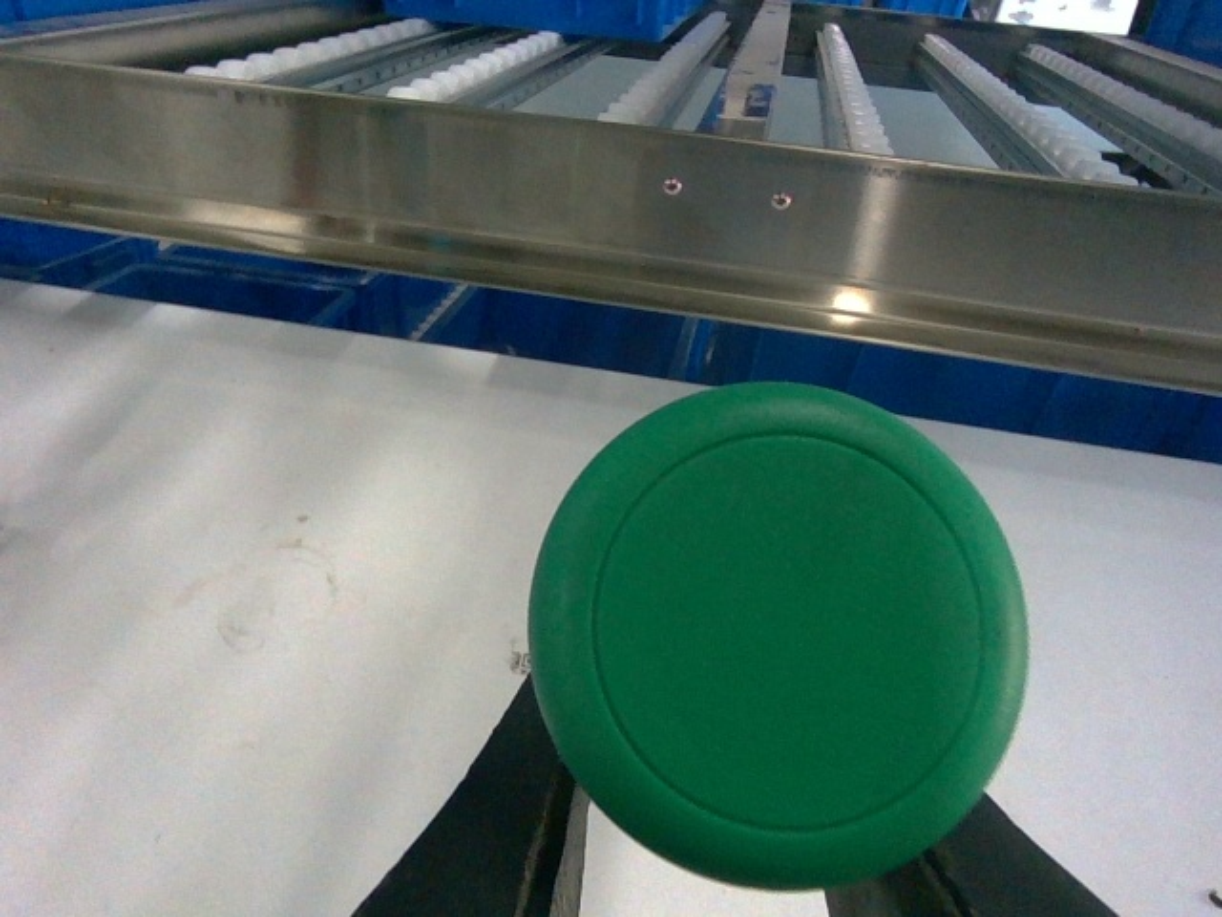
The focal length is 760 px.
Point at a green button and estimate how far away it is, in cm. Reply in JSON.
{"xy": [779, 631], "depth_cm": 6.1}
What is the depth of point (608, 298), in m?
0.43
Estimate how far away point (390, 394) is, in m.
0.50
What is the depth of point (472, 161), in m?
0.40
